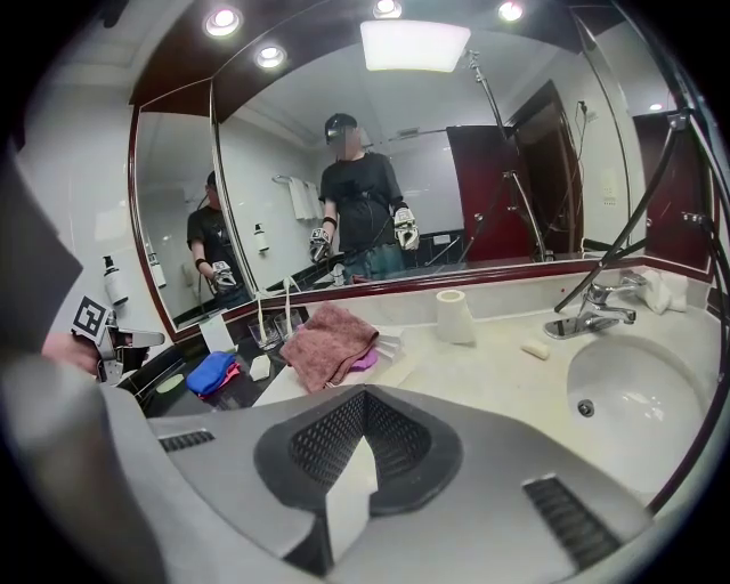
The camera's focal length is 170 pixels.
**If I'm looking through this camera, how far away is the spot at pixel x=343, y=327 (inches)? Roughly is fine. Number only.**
13

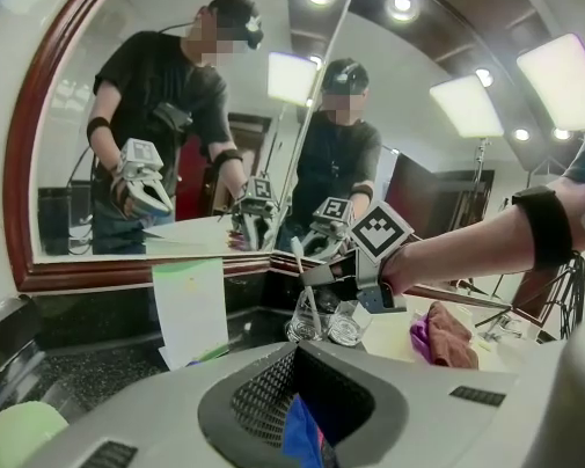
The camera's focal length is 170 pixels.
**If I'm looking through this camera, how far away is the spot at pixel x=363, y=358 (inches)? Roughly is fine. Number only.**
3

